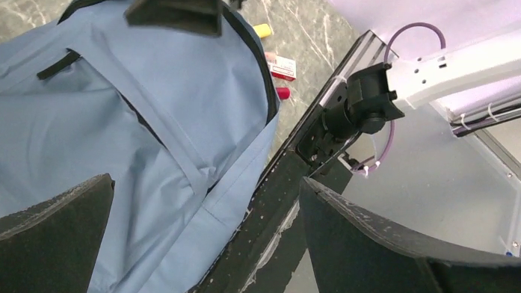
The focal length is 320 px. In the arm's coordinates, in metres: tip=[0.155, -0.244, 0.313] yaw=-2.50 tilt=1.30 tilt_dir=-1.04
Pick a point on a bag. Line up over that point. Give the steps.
Bag: at (138, 104)
Spot straight below the gripper: (136, 235)
Offset right in the picture: about -0.018 m
Offset up in the picture: about 0.127 m
Picture right, in the arm's axes = (cos(yaw), sin(yaw)) = (cos(-2.50), sin(-2.50)) = (-0.801, -0.598)
Picture up, in the arm's axes = (-sin(yaw), cos(yaw)) = (0.598, -0.801)
Move = offset right * picture right + offset up * picture up = -0.018 * (-0.801, -0.598) + 0.127 * (0.598, -0.801) = (0.090, -0.091) m
New position = tip + move = (0.155, -0.244) + (0.090, -0.091) = (0.245, -0.335) m
Length of the move = sqrt(0.090^2 + (-0.091)^2) = 0.128 m
Lined up before moving (within 0.02 m)? 0.128 >= 0.02, so no
